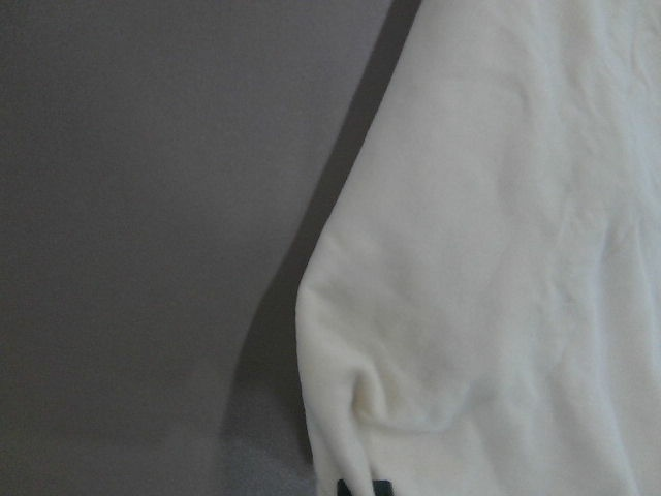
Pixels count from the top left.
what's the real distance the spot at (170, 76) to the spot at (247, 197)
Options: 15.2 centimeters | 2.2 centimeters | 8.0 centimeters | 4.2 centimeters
4.2 centimeters
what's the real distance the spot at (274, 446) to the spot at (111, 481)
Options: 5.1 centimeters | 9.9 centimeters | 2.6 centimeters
5.1 centimeters
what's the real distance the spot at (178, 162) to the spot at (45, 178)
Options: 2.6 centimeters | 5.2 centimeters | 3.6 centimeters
3.6 centimeters
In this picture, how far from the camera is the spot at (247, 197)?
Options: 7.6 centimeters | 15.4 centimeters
15.4 centimeters
